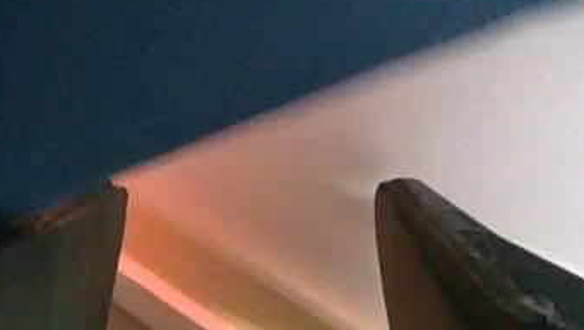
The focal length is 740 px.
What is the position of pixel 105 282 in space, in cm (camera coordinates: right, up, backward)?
(-3.5, -2.2, -13.8)

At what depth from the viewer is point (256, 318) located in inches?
6.79

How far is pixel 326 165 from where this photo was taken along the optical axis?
157mm

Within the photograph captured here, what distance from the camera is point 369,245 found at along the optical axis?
0.523ft

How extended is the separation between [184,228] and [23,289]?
0.082 m

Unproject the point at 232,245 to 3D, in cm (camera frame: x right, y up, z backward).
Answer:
(-1.4, -1.8, -16.9)

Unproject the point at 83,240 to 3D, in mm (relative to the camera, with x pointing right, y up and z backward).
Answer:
(-33, -12, -118)

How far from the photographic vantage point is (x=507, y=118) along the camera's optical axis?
14.1 centimetres

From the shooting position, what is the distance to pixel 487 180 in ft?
0.480

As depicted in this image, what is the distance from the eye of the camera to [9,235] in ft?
0.332

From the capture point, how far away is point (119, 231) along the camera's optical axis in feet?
0.494

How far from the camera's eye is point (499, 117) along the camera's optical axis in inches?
5.57

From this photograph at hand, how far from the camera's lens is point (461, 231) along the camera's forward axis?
4.21 inches
